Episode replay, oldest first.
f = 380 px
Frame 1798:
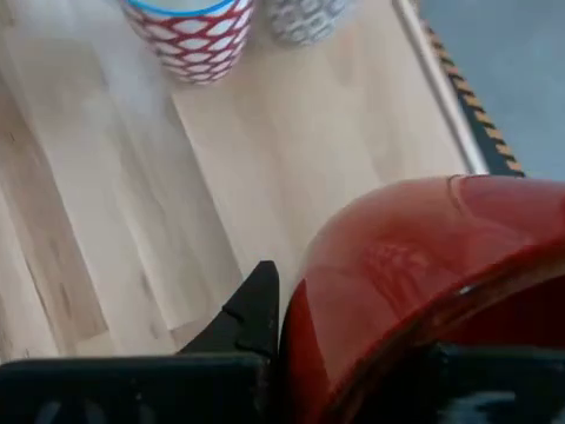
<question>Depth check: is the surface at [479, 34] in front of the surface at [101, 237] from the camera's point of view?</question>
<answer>no</answer>
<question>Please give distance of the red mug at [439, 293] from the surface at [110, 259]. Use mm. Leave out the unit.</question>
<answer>303</answer>
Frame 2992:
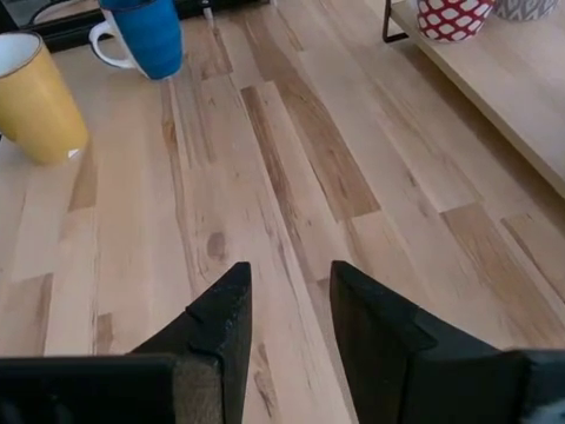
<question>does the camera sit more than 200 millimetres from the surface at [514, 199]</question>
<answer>yes</answer>
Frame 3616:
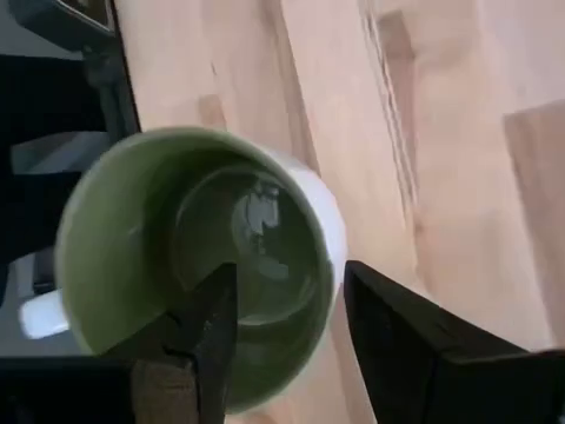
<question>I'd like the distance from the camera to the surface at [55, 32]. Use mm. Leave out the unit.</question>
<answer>185</answer>
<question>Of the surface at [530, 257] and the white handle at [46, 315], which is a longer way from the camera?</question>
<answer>surface at [530, 257]</answer>
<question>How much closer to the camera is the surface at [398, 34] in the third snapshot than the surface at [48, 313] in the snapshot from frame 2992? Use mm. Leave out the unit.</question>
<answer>124</answer>
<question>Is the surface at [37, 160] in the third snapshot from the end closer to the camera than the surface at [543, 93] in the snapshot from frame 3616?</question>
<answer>no</answer>
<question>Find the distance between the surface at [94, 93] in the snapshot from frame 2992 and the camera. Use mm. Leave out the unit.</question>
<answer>509</answer>
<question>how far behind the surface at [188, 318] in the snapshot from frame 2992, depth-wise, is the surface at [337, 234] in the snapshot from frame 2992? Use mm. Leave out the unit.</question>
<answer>272</answer>
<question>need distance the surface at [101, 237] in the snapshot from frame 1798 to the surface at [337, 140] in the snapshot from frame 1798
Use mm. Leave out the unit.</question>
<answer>209</answer>
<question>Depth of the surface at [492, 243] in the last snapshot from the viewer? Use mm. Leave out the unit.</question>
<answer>188</answer>
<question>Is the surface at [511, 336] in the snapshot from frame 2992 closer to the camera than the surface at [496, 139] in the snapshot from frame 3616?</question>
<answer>no</answer>
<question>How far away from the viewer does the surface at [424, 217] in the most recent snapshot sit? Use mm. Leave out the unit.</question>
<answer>193</answer>
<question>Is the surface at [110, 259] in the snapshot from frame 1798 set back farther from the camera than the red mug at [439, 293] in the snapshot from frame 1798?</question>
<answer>yes</answer>
